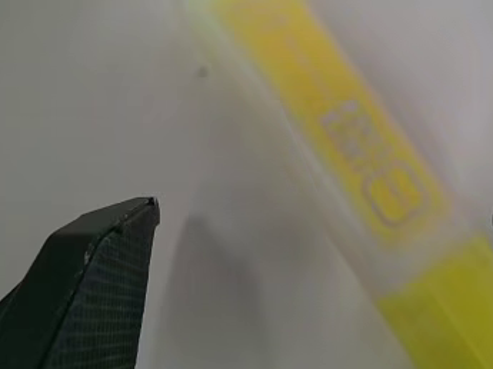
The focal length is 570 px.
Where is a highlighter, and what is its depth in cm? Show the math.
Position in the image: (359, 198)
Edge pixels: (327, 226), (424, 160)
Apparent size = √((424 − 327)² + (226 − 160)²) = 117 px
Actual size ≈ 2.4 cm
Depth = focal length × actual size ÷ apparent size = 570 × 2.4 ÷ 117 = 11.7 cm
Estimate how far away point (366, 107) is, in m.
0.12
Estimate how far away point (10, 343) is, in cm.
6.0
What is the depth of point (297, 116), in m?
0.11
